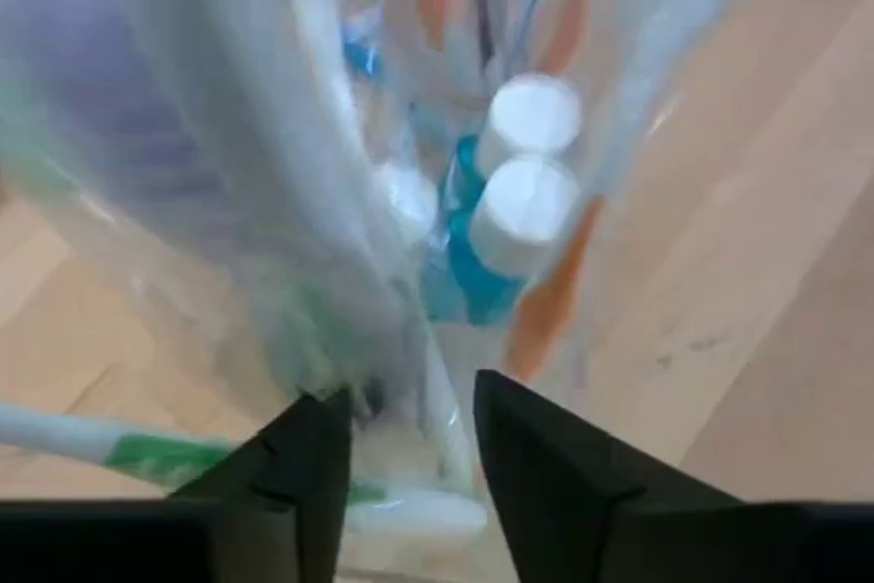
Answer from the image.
To center the gripper on the white lid located at [536, 104], go left or right?
Answer: Right.
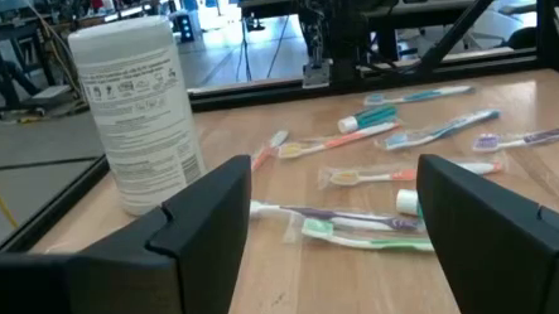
To center the gripper on the toothbrush located at [488, 143], go left or right?
Answer: Right.
